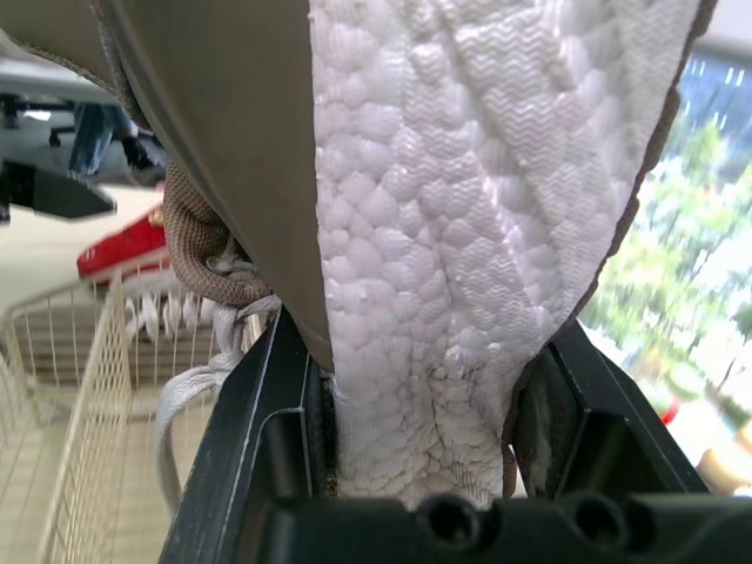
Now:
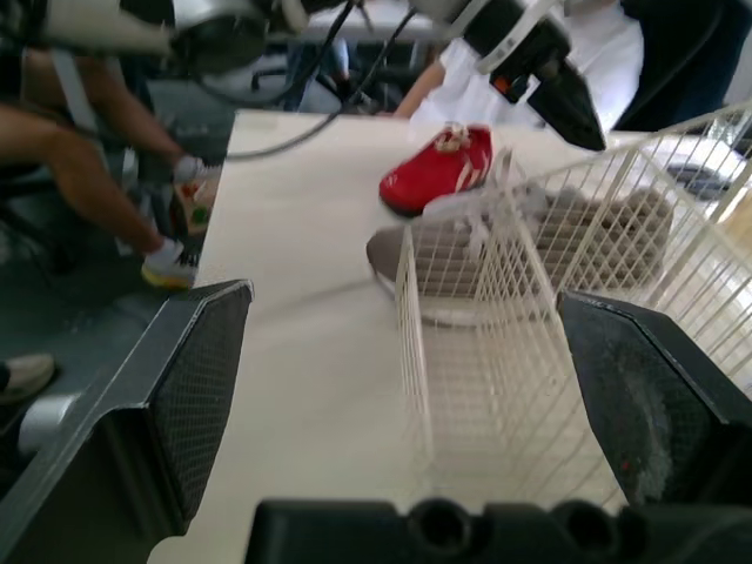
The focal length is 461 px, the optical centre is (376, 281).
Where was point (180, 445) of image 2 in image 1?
on the gripper
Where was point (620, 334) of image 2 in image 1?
on the gripper
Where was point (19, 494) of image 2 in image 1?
on the gripper
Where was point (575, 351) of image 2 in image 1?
on the gripper
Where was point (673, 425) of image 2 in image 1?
on the gripper
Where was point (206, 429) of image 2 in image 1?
on the gripper
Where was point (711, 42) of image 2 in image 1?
hidden
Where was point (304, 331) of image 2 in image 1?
out of view
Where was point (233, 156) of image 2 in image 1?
out of view
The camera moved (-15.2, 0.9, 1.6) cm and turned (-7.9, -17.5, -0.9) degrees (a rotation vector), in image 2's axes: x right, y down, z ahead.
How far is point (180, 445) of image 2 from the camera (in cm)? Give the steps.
Match in image 1: it moves with the camera, so can't triangulate
Depth ≈ 6.5 cm
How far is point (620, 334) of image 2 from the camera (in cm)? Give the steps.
Match in image 1: it moves with the camera, so can't triangulate
Depth ≈ 7.8 cm
